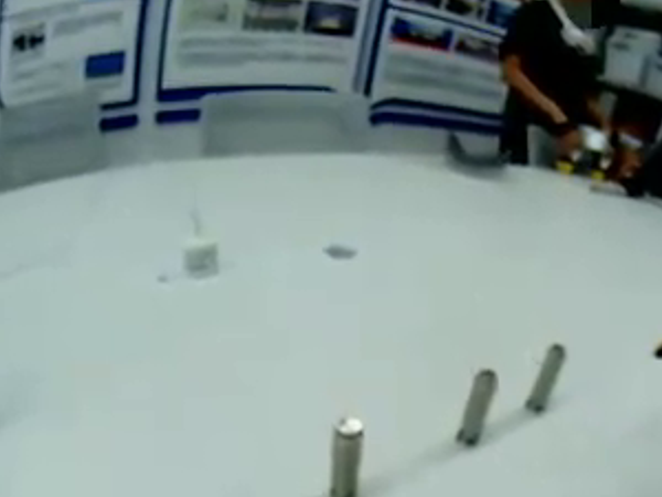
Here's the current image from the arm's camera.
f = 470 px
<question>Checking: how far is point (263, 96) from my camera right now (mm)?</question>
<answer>Maybe 1054 millimeters.</answer>
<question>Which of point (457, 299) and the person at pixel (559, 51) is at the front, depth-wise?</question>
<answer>Point (457, 299) is closest.</answer>
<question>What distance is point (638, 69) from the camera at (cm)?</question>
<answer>220.4 centimeters or so.</answer>
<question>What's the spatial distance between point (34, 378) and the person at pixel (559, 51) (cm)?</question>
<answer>That's roughly 169.3 centimeters.</answer>
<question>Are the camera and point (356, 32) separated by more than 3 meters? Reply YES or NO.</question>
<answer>NO</answer>
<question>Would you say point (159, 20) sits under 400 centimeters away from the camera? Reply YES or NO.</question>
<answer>YES</answer>
